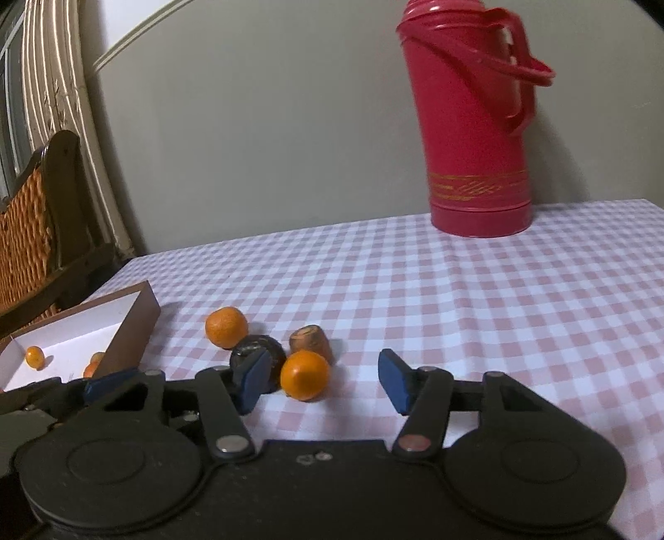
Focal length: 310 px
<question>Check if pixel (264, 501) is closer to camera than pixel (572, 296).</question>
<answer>yes</answer>
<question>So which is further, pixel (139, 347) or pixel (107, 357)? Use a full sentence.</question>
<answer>Ranking pixel (139, 347) and pixel (107, 357) by depth, the farther comes out as pixel (139, 347).</answer>
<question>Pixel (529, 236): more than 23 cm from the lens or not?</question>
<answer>yes</answer>
